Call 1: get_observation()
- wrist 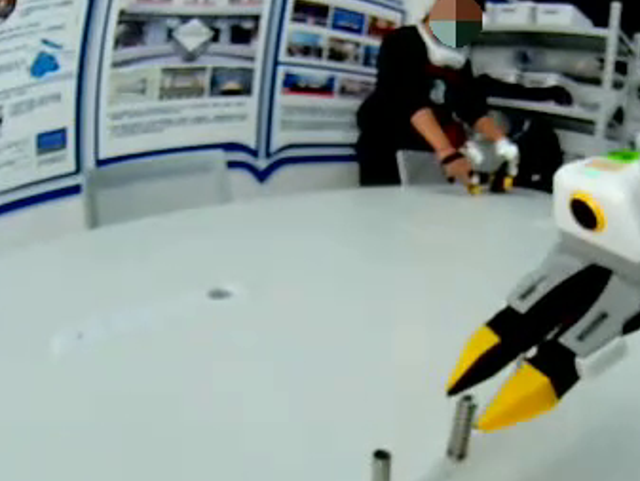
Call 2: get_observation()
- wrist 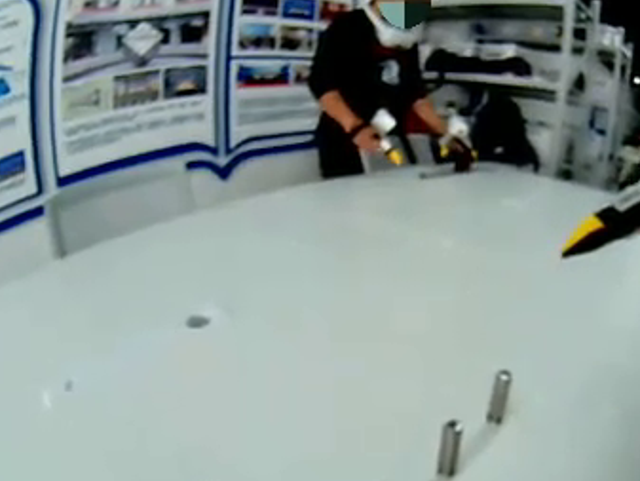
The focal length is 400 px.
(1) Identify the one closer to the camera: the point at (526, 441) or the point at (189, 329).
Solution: the point at (526, 441)
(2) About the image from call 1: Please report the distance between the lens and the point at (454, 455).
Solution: approx. 0.262m
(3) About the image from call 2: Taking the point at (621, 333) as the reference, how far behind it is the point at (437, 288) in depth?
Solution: approx. 0.161m
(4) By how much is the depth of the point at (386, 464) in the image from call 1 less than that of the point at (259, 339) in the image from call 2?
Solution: 0.296m
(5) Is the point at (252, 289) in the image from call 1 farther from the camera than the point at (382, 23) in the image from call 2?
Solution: nope
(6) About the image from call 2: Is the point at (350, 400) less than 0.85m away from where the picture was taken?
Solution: yep
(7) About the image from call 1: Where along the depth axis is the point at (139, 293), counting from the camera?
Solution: approx. 0.564m
